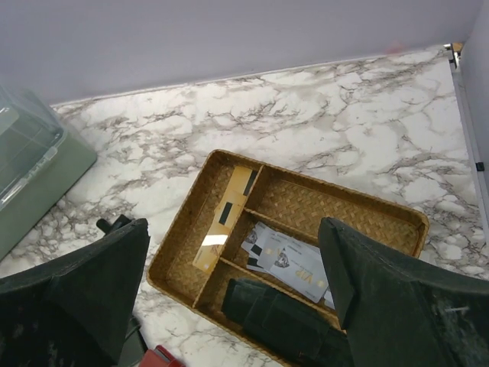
what's the forward distance to the tray at x=289, y=200 from the fingertips along the tool axis
(Unit: centimeters)
23.2 centimeters.
Estimate the left/right move needed to align the gripper with the tray at x=289, y=200. (Unit: centimeters)
8.0 centimeters to the right.
